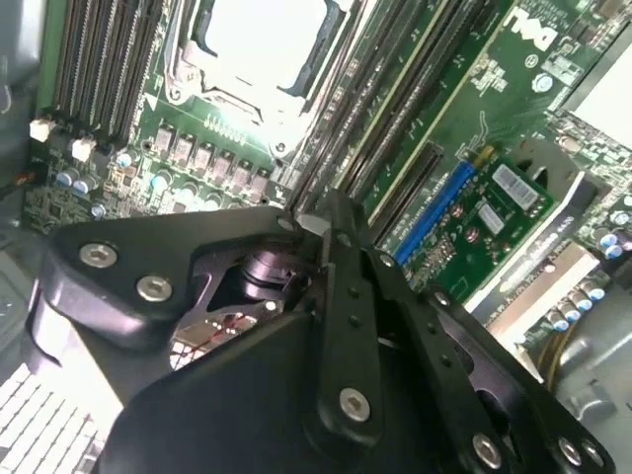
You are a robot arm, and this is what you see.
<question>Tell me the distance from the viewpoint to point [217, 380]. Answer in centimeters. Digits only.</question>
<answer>6.6</answer>
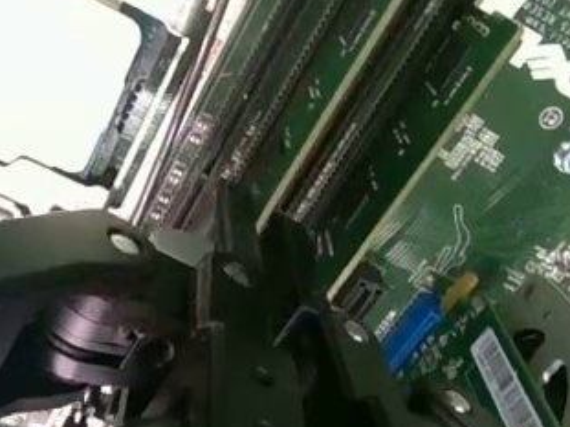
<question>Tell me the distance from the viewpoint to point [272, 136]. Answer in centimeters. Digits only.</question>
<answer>17.1</answer>
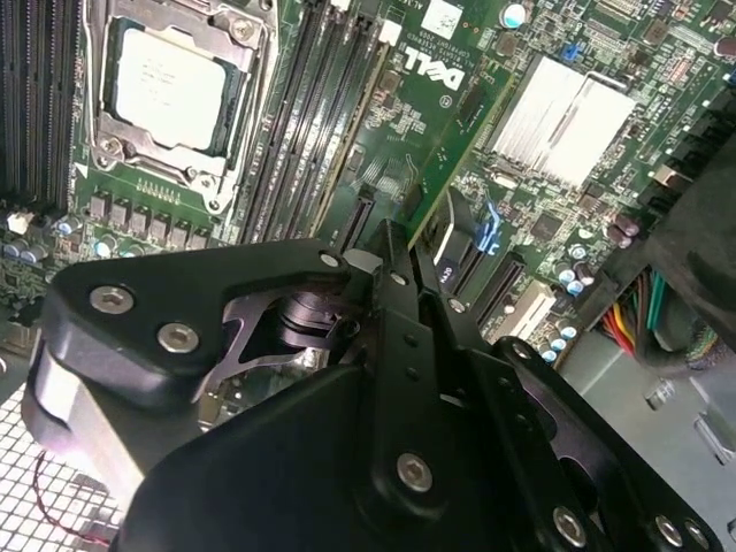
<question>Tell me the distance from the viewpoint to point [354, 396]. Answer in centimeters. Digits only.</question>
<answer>8.4</answer>
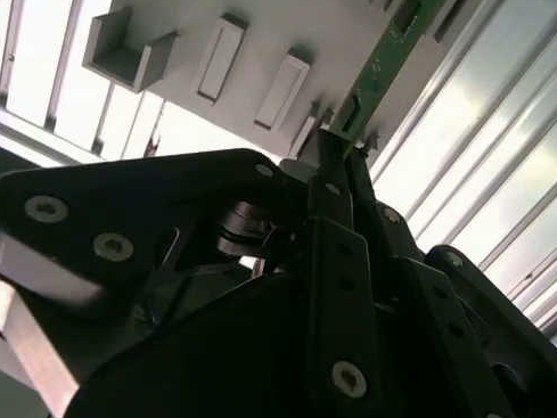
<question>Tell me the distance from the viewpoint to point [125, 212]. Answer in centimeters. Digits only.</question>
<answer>8.5</answer>
